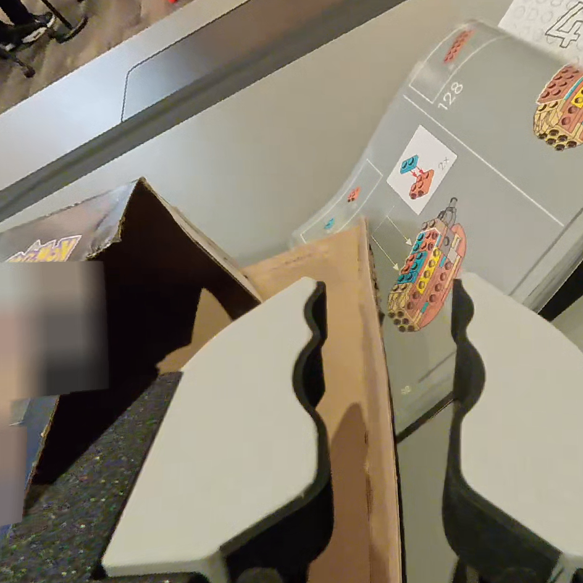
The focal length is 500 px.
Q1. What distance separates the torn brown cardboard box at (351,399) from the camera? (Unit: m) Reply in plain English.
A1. The torn brown cardboard box at (351,399) sits 0.192 m from the camera.

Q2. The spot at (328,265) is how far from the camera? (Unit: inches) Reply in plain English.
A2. From the viewpoint of this photo, the spot at (328,265) is 9.4 in away.

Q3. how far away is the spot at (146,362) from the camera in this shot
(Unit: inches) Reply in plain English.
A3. In this image, the depth of the spot at (146,362) is roughly 11.1 in.

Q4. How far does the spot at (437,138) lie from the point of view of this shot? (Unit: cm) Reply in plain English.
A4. The spot at (437,138) has a depth from the camera of 21.8 cm.

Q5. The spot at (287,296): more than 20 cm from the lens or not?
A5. Nope.

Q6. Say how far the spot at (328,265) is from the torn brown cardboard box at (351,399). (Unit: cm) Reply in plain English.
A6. The distance separating the spot at (328,265) and the torn brown cardboard box at (351,399) is roughly 7.2 cm.

